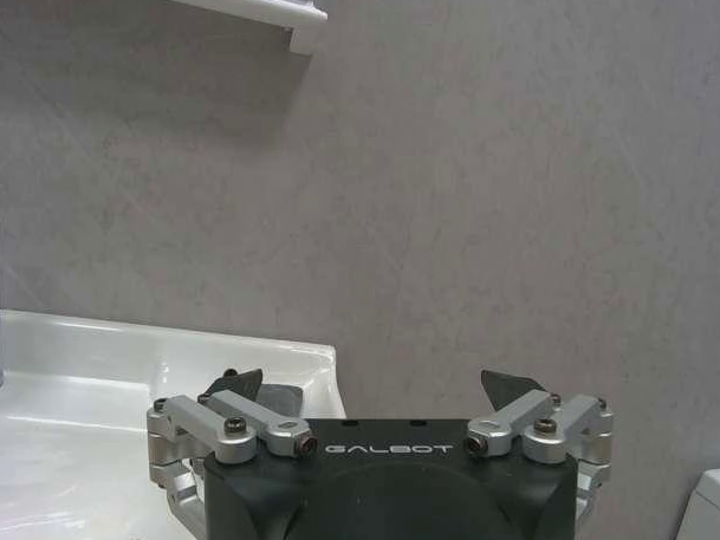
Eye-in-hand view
Question: Is the spot at 335,131 in excess of 9.6 in from the lens?
A. Yes
B. No
Answer: A

Question: Give me the depth of the spot at 206,330.
A. 22.8 in
B. 42.7 in
Answer: A

Question: Work out which of the spot at 455,25 and the spot at 39,51 is closer to the camera.
A. the spot at 39,51
B. the spot at 455,25
Answer: A

Question: If you measured from the camera, would the spot at 531,135 or the spot at 167,49 be closer?
A. the spot at 531,135
B. the spot at 167,49
Answer: B

